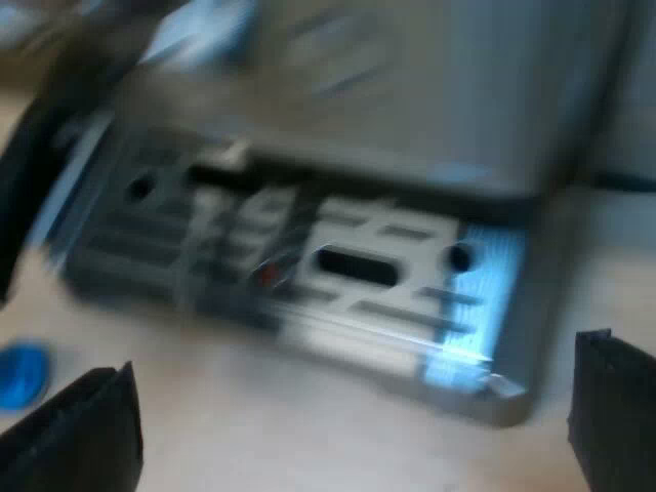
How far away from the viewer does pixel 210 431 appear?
40.4 centimetres

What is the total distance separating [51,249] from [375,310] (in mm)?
233

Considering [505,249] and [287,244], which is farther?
[287,244]

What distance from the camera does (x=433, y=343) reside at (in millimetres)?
331

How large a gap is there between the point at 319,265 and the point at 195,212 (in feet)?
0.314

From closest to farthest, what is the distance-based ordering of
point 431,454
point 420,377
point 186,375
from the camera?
point 420,377, point 431,454, point 186,375

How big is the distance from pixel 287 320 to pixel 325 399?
2.55 inches

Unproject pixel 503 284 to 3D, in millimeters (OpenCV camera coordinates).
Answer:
(89, 14, 334)

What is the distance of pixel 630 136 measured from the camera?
379mm

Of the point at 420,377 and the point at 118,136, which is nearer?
the point at 420,377

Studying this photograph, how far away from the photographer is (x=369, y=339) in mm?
342

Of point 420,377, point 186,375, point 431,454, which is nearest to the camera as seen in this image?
point 420,377

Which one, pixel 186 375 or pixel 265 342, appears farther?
pixel 186 375

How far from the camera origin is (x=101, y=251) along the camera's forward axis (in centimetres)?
41.2

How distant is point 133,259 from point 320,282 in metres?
0.128

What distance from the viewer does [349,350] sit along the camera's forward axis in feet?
1.133

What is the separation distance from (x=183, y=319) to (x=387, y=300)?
0.137 m

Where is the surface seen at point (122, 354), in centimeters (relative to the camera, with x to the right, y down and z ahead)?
(-15.1, 6.8, 44.3)

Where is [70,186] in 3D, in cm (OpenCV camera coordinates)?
(-18.9, -5.1, 44.8)

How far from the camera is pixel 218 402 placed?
410 mm

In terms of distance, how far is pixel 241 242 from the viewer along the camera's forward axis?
388mm

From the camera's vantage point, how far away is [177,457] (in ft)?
1.320

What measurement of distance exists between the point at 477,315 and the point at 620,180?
14.7cm
